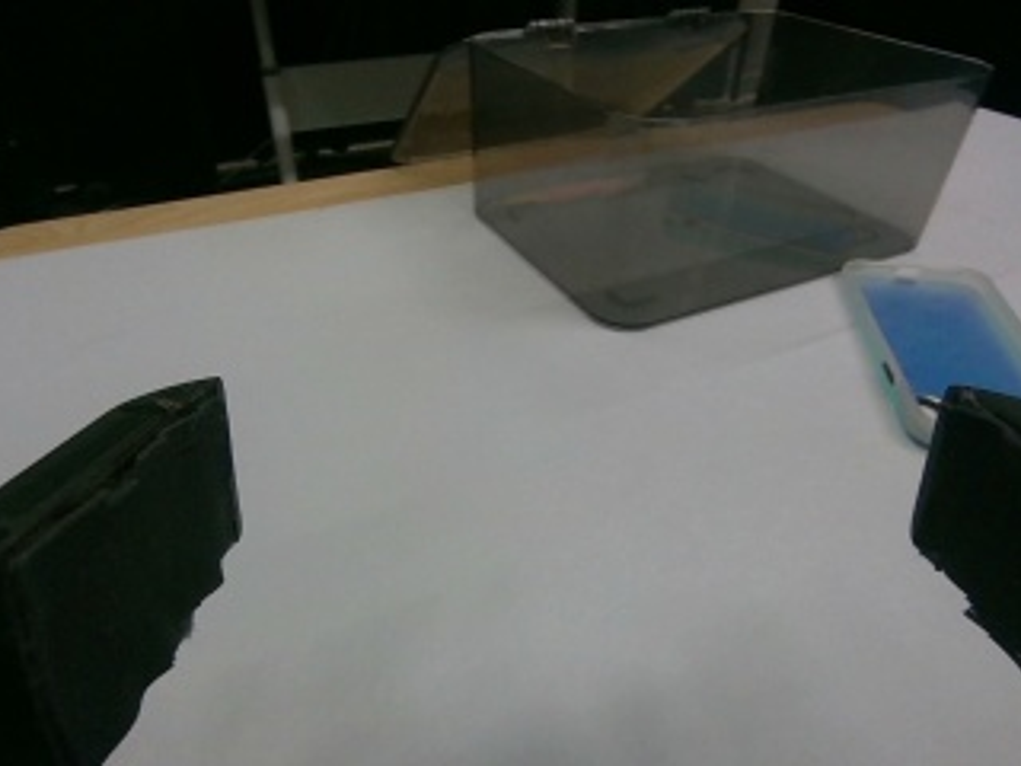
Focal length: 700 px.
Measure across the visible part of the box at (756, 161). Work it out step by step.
Physical span ≈ 25.7 cm
Opposite edges: (478, 184), (958, 146)
Span in the image = √((958 - 478)² + (184 - 146)²) = 482 px
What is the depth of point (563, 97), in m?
0.302
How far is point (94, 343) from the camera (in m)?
0.316
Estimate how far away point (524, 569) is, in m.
0.221
